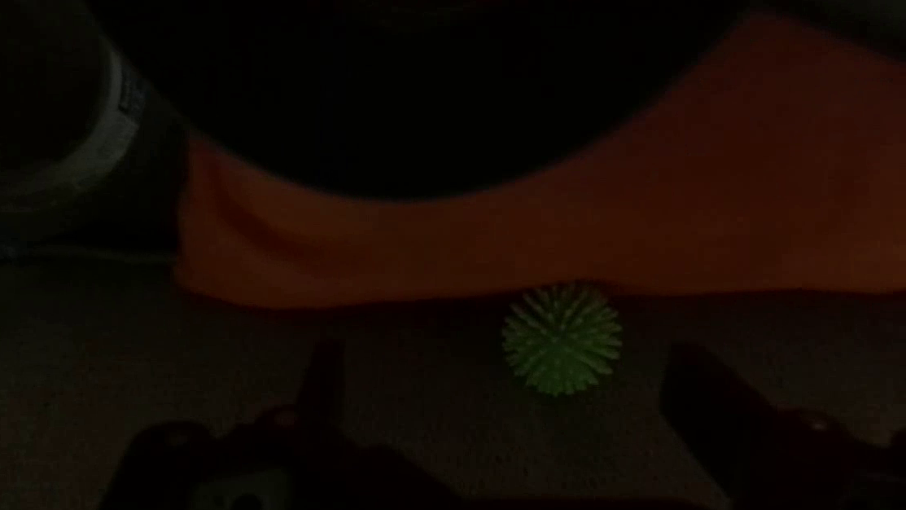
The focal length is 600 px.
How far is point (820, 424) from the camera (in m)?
0.115
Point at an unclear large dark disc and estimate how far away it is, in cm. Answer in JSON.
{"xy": [401, 98], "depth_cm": 8.6}
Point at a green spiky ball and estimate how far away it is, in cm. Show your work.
Location: (561, 338)
Edges: (504, 351), (622, 329)
Span in the image = √((622 − 504)² + (351 − 329)²) = 120 px
True span ≈ 3.8 cm
Distance = focal length × true span / span in the image = 600 × 3.8 / 120 = 19.0 cm
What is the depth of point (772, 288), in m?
0.197
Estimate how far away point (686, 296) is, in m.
0.215
